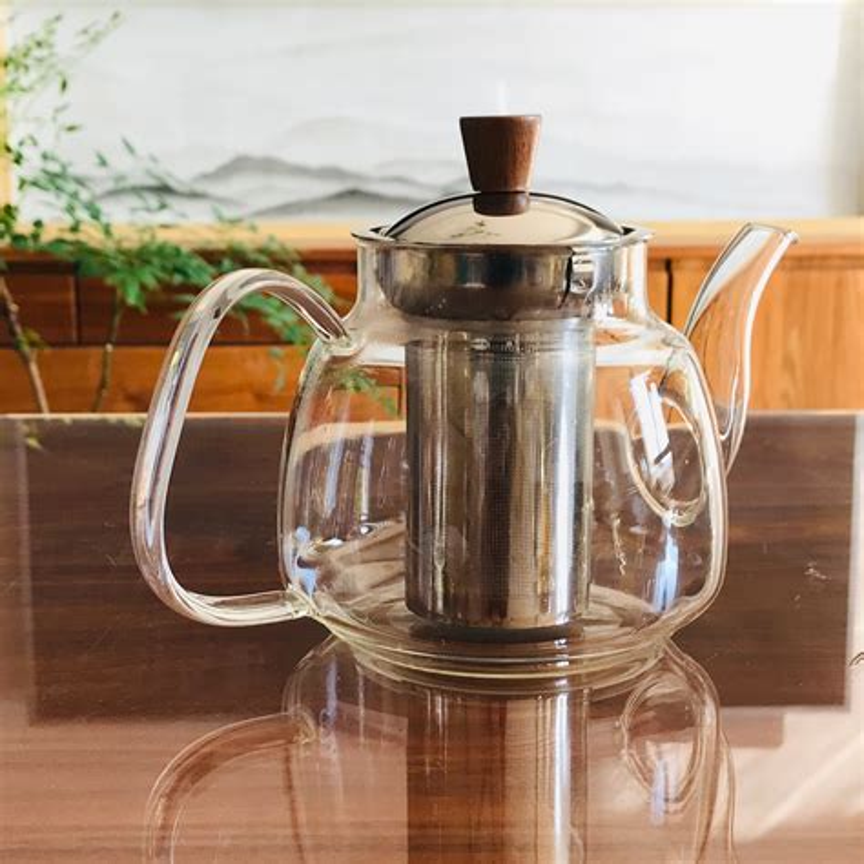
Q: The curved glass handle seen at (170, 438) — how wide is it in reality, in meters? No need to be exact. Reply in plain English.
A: The breadth of the curved glass handle seen at (170, 438) is about 0.06 meters.
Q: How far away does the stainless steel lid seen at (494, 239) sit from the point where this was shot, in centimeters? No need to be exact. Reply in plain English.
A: The stainless steel lid seen at (494, 239) lies at roughly 69 centimeters from the camera.
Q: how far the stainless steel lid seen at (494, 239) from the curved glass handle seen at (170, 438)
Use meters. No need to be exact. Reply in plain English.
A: Straight-line distance, the stainless steel lid seen at (494, 239) to the curved glass handle seen at (170, 438): 0.11 meters.
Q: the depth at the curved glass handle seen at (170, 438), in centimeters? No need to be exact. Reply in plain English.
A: In this image, the depth of the curved glass handle seen at (170, 438) is roughly 71 centimeters.
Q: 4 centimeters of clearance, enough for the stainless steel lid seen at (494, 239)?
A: no
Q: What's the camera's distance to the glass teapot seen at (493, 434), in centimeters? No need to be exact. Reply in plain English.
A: Measured from the camera, the glass teapot seen at (493, 434) is 71 centimeters away.
